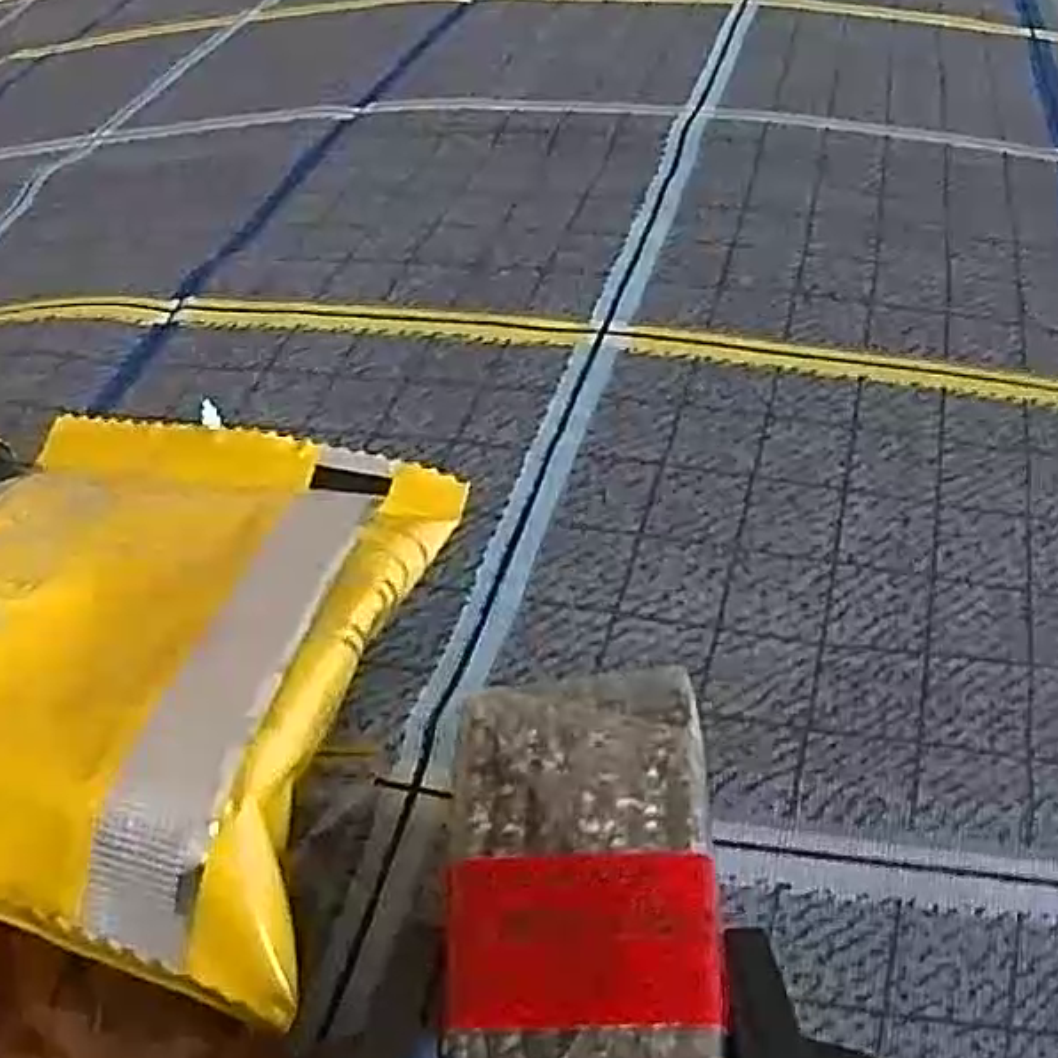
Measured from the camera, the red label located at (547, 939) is 10.1 centimetres away.
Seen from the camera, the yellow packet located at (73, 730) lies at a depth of 11.1 centimetres.
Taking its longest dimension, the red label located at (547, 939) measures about 2.6 centimetres.
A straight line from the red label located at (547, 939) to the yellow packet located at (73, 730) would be 5.7 centimetres long.
